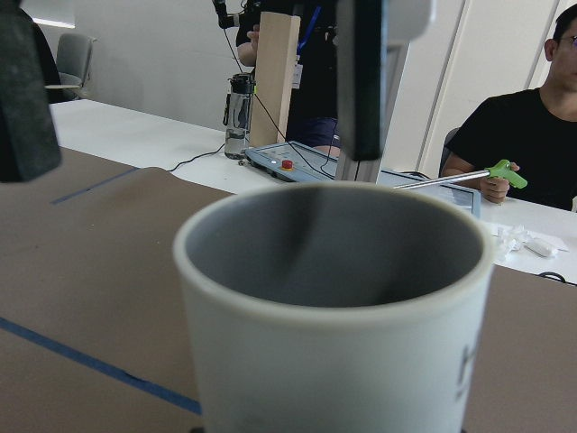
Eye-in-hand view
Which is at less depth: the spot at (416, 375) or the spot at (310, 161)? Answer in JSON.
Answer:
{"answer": "spot at (416, 375)"}
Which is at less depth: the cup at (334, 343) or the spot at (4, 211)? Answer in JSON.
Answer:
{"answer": "cup at (334, 343)"}
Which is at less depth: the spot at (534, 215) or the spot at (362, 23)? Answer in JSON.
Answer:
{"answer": "spot at (362, 23)"}
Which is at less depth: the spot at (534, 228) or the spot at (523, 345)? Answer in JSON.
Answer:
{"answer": "spot at (523, 345)"}
